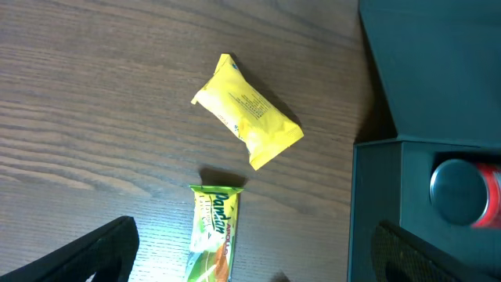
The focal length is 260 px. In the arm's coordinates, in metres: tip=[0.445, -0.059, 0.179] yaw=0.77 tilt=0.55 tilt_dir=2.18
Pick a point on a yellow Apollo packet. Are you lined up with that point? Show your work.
Yellow Apollo packet: at (268, 132)
Where the gripper would land: (234, 187)
Gap right in the picture ≈ 0.034 m
Gap up in the picture ≈ 0.056 m
Picture right, in the arm's axes = (cos(yaw), sin(yaw)) = (cos(0.77), sin(0.77)) = (0.718, 0.696)
Picture up, in the arm's axes = (-sin(yaw), cos(yaw)) = (-0.696, 0.718)
Move = gap right * picture right + gap up * picture up = 0.034 * (0.718, 0.696) + 0.056 * (-0.696, 0.718) = (-0.015, 0.064) m
New position = tip + move = (0.445, -0.059) + (-0.015, 0.064) = (0.430, 0.005) m
Distance to move = sqrt((-0.015)^2 + 0.064^2) = 0.066 m
Lined up (within 0.02 m)? 0.066 >= 0.02, so no
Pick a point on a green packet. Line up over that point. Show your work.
Green packet: at (216, 198)
Where the gripper would land: (234, 187)
Gap right in the picture ≈ -0.018 m
Gap up in the picture ≈ -0.009 m
Picture right, in the arm's axes = (cos(yaw), sin(yaw)) = (cos(0.77), sin(0.77)) = (0.718, 0.696)
Picture up, in the arm's axes = (-sin(yaw), cos(yaw)) = (-0.696, 0.718)
Move = gap right * picture right + gap up * picture up = -0.018 * (0.718, 0.696) + (-0.009) * (-0.696, 0.718) = (-0.007, -0.019) m
New position = tip + move = (0.445, -0.059) + (-0.007, -0.019) = (0.438, -0.078) m
Distance to move = sqrt((-0.007)^2 + (-0.019)^2) = 0.02025 m
Lined up to begin with (within 0.02 m)? 0.02025 >= 0.02, so no
